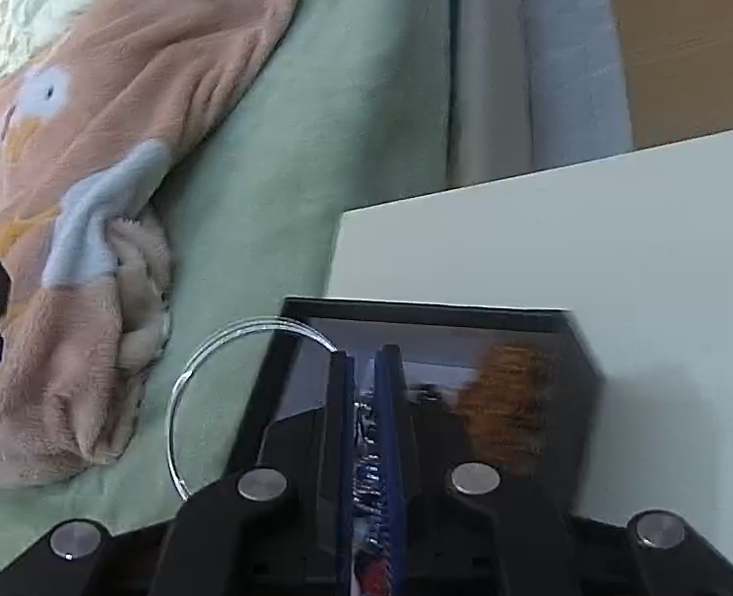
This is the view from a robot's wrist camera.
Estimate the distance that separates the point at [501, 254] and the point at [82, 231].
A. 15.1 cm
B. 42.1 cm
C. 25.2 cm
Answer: C
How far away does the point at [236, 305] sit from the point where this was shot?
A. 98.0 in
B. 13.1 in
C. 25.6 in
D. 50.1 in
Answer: B
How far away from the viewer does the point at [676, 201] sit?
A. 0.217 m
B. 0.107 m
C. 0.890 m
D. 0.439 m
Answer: A
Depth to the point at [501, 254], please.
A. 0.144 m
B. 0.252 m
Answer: B
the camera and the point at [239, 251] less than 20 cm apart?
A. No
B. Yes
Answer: A
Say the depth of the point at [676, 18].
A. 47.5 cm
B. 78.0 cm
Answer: B
